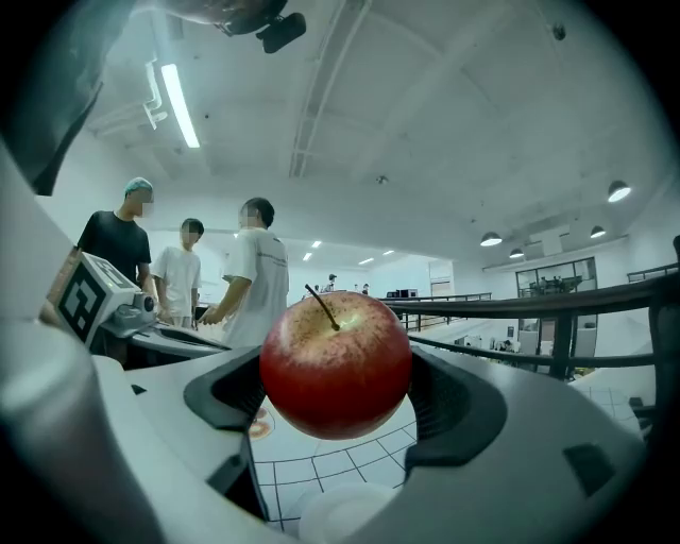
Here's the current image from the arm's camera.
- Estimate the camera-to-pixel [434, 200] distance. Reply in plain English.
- Pixel [434, 200] sits about 3.51 m away.
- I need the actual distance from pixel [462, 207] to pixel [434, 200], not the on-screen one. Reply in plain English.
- It comes to 0.83 m.
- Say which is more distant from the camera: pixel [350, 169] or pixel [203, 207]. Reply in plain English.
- Probably pixel [350, 169].
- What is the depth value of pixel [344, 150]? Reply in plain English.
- It's about 2.48 m away.
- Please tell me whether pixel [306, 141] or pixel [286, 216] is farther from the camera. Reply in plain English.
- Pixel [286, 216] is more distant.
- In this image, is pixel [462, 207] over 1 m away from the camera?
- yep
